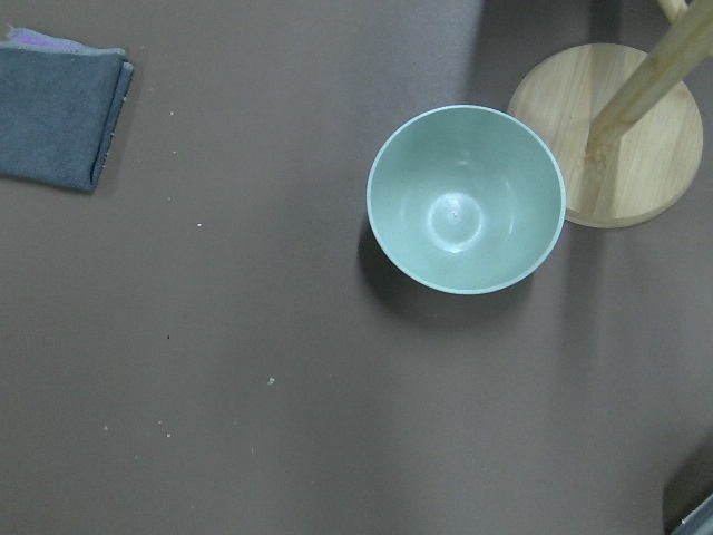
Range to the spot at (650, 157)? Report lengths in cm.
39.4

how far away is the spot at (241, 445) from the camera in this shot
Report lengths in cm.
38.7

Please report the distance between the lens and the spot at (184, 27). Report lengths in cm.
45.3

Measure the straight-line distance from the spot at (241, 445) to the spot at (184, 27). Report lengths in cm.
35.7

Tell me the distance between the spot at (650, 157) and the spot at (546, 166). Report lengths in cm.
10.2

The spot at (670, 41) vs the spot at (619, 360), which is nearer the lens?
spot at (670, 41)

